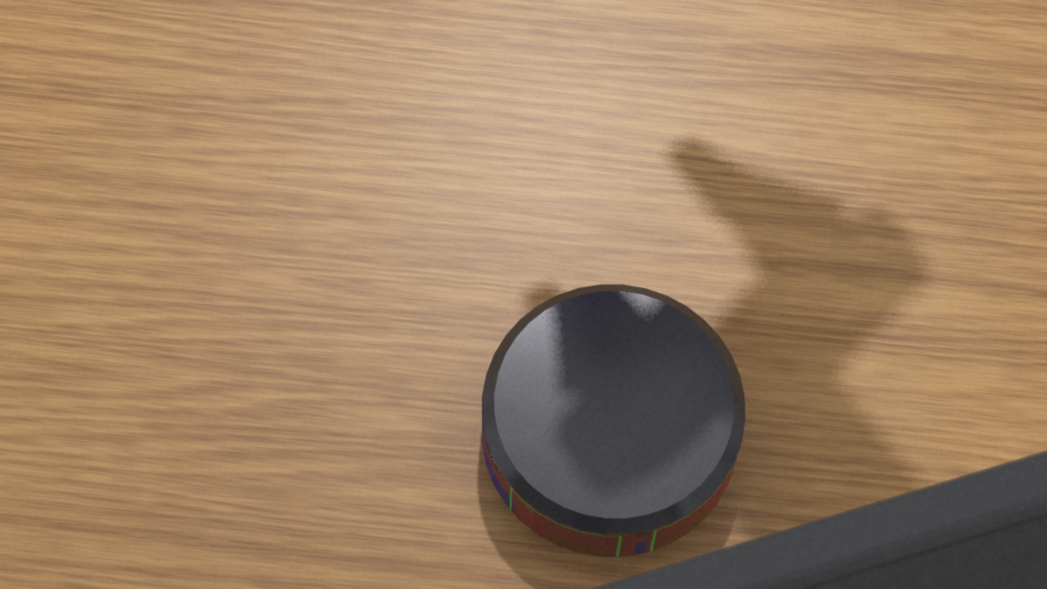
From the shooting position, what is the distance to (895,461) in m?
0.877

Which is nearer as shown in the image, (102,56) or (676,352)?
(676,352)

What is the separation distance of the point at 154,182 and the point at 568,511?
0.634 feet

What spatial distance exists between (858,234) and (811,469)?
0.087 meters

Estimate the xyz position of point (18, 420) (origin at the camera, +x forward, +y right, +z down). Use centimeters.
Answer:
(87.8, -16.8, 4.2)

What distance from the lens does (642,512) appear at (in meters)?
0.833

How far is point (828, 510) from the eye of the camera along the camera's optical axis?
2.856ft

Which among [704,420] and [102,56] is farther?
[102,56]

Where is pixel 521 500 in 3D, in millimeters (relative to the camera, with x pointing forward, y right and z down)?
(841, -1, 65)

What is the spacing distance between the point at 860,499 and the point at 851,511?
460mm

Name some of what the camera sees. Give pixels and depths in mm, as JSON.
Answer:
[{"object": "can", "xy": [612, 420], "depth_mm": 844}]

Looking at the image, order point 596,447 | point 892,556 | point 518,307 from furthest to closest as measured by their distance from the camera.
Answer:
point 518,307
point 596,447
point 892,556

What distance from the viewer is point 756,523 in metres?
0.869

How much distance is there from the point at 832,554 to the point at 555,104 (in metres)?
0.521

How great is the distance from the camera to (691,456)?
84.0 centimetres

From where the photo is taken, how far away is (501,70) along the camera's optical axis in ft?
3.042

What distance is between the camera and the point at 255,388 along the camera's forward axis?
88.3cm

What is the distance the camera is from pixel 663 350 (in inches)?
33.57
